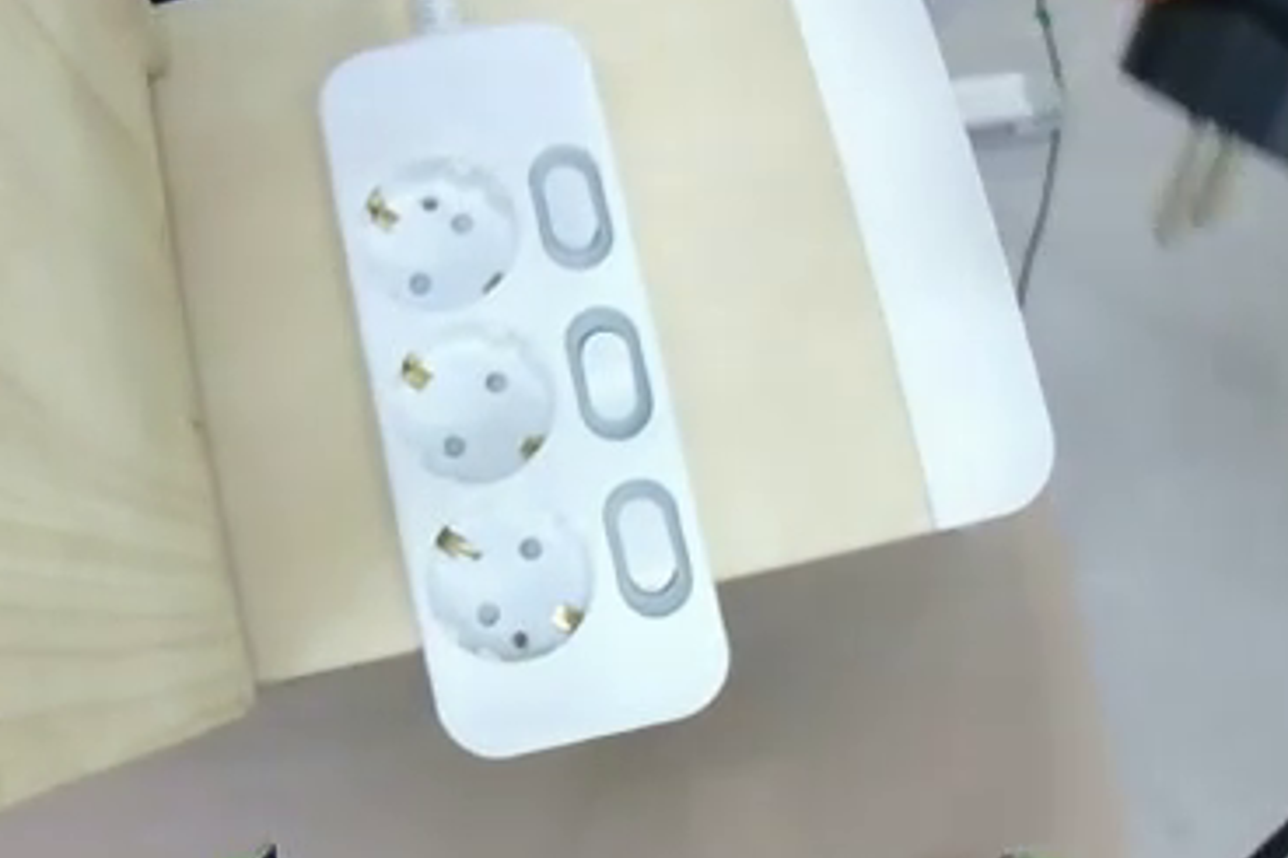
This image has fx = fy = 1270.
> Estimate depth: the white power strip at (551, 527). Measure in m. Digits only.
0.292
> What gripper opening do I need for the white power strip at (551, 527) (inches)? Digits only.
2.6
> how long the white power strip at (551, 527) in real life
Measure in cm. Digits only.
17.7
